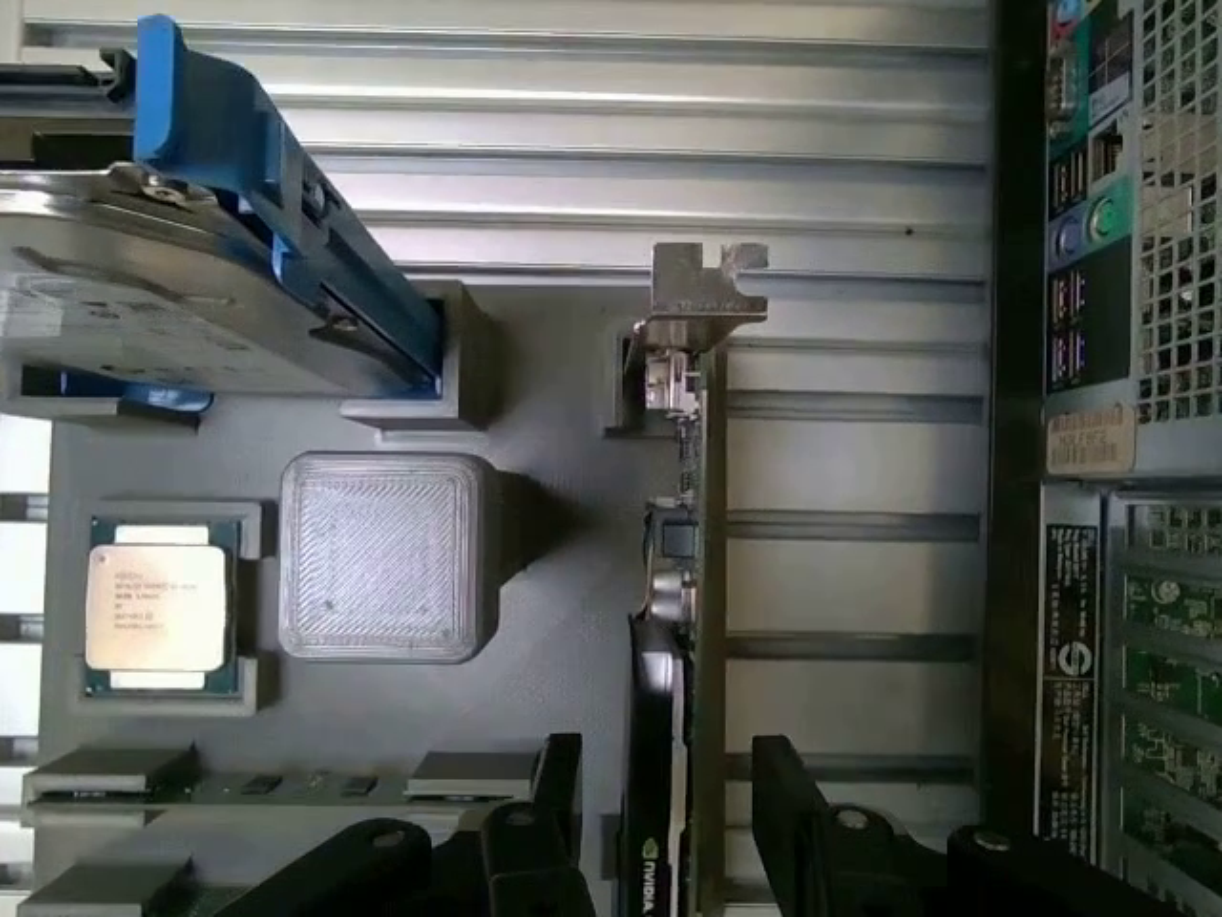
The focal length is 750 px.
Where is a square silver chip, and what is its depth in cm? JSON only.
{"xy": [155, 610], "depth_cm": 21.9}
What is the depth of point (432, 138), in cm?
25.1
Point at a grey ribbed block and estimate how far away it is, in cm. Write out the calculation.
Pixel: (384, 558)
Edge pixels: (279, 557), (501, 557)
Apparent size = 501 − 279 = 222 px
Real size ≈ 2.9 cm
Distance from the camera = focal length × real size ÷ apparent size = 750 × 2.9 ÷ 222 = 9.8 cm
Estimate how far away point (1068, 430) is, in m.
0.217
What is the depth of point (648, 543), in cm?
19.7
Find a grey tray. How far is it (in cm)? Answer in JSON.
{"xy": [554, 572], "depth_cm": 23.8}
